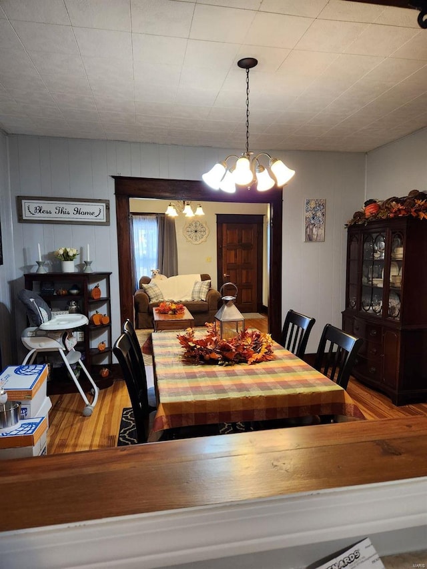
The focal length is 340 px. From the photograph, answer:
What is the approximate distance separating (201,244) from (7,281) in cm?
482

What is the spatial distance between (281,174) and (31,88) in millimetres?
1877

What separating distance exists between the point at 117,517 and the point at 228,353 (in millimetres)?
1423

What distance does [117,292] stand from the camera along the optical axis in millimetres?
3781

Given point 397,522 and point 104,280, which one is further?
point 104,280

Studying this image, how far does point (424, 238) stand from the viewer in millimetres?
3111

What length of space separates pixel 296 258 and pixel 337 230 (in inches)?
24.7

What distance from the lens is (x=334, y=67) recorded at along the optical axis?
7.13 ft

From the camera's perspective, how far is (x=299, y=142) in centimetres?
367

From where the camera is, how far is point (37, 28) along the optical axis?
1765mm

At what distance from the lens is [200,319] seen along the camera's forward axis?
6344 mm

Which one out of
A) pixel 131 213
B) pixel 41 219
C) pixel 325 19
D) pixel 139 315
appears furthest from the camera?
pixel 131 213

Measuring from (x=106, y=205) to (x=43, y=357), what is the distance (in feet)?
5.58

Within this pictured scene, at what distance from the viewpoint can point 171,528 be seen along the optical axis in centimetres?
58

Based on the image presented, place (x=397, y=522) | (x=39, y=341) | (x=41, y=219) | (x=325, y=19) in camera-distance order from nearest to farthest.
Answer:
(x=397, y=522) < (x=325, y=19) < (x=39, y=341) < (x=41, y=219)

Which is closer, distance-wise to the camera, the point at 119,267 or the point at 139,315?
the point at 119,267

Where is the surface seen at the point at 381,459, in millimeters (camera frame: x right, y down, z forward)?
(355, 370, 718)

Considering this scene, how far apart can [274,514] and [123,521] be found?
0.26 metres

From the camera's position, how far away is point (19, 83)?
91.8 inches

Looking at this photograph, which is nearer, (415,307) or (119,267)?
(415,307)

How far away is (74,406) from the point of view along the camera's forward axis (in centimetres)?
317

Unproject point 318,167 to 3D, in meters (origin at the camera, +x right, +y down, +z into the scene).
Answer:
(1.25, -1.39, 4.04)

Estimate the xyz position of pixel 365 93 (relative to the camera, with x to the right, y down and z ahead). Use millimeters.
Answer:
(1130, -1420, 2535)
